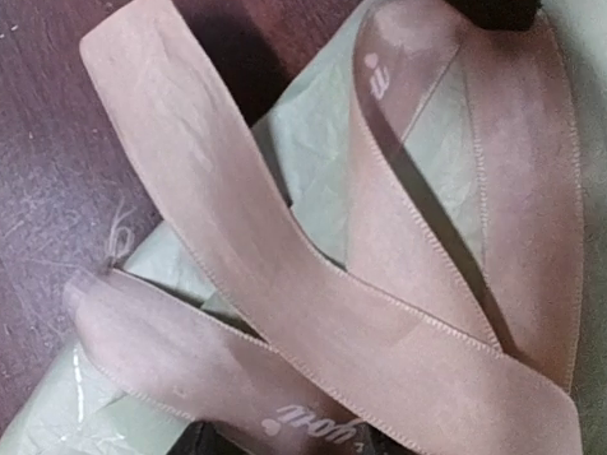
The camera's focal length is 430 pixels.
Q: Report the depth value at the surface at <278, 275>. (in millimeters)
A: 94 mm
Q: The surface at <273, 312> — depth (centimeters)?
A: 9 cm
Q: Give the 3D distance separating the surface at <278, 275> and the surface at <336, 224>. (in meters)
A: 0.02 m
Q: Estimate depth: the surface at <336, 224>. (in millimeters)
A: 101 mm
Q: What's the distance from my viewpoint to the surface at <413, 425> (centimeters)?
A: 8 cm
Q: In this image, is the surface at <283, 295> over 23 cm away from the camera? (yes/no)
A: no
